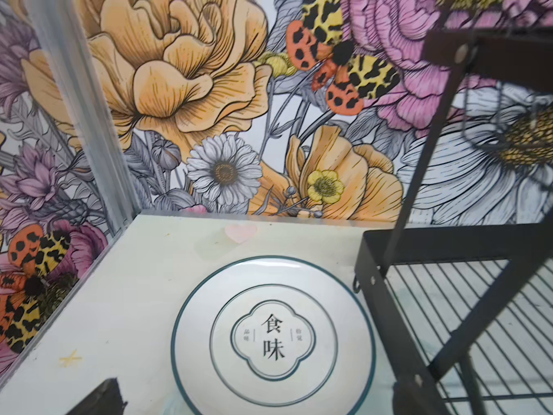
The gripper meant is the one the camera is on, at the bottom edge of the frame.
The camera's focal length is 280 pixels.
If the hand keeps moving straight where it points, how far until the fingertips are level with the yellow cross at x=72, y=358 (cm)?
About 14.5 cm.
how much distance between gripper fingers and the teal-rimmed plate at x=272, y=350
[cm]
About 19.6 cm.
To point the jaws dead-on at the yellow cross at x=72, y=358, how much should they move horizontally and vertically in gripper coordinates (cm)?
19.0 cm to the left, then 14.6 cm down.
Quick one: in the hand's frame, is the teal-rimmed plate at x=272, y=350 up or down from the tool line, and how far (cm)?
13.4 cm down.
